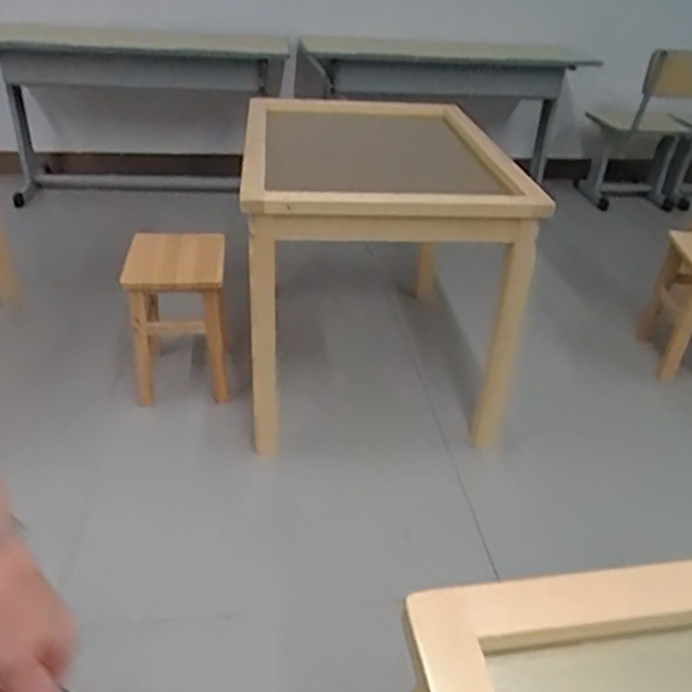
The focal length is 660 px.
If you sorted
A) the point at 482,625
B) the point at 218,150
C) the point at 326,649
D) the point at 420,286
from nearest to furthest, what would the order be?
the point at 482,625 → the point at 326,649 → the point at 420,286 → the point at 218,150

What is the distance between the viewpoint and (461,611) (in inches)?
19.14

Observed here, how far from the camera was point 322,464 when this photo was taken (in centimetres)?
159.6

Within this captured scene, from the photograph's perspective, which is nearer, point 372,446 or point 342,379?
point 372,446

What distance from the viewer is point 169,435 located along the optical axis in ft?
5.453

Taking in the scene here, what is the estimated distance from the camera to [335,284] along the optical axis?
2035mm

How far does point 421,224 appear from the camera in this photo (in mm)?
1182

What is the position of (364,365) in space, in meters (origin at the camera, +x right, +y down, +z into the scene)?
(0.052, 0.055, 1.849)

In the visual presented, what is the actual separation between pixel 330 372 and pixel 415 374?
0.236 meters

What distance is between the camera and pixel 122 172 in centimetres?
272.6

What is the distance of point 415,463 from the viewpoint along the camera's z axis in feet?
5.053

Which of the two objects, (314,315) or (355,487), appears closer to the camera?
(355,487)

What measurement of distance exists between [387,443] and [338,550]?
0.303 meters

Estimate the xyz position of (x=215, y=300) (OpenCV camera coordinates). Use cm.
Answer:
(-30.7, -10.7, 156.5)

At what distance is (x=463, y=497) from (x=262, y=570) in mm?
477

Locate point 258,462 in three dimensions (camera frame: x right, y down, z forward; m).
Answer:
(-0.203, 0.269, 1.533)

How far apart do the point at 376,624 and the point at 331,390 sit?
0.639 m

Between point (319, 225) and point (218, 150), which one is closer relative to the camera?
point (319, 225)

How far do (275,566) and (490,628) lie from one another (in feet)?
3.531

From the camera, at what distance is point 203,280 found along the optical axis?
147.7 centimetres

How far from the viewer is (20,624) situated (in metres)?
0.375

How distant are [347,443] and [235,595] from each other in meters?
0.438

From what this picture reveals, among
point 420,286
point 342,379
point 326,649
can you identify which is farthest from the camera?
point 420,286
